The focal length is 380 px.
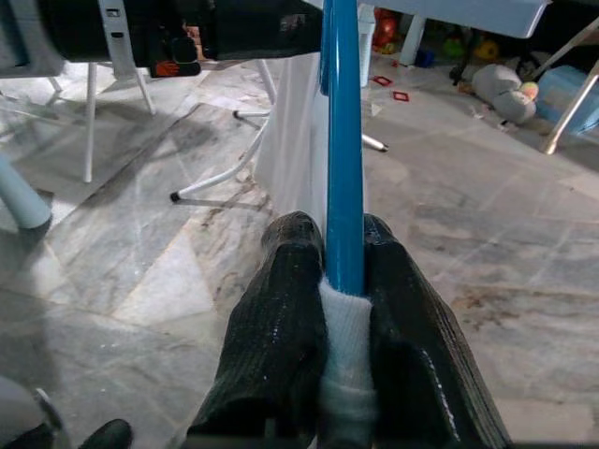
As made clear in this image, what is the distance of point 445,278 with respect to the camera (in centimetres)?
108.5

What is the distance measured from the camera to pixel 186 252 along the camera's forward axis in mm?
1052

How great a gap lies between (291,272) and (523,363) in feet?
3.59

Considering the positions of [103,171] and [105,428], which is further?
[103,171]

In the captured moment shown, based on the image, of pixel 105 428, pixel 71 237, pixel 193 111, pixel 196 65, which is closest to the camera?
pixel 196 65

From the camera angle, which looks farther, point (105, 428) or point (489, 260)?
point (489, 260)

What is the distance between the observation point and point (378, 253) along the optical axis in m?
0.07

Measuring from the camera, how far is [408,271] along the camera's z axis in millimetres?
68

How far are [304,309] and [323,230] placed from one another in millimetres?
25

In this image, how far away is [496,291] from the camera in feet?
3.53

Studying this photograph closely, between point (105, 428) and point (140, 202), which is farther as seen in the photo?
point (140, 202)

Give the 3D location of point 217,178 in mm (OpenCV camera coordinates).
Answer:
(-236, -122, 1131)

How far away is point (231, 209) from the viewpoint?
3.845ft

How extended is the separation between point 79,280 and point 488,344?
1042 millimetres

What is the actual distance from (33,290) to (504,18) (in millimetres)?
1107

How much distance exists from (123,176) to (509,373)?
121.6 cm

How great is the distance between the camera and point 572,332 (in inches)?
40.08

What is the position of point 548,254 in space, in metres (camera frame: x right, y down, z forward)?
(0.786, 0.111, 1.195)

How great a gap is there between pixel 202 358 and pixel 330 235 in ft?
2.91

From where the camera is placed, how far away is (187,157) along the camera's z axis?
1.30m

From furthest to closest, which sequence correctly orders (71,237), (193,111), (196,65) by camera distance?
(193,111), (71,237), (196,65)

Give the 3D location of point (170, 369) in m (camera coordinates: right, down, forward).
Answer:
(-0.282, 0.332, 0.851)

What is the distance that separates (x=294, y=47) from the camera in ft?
0.64
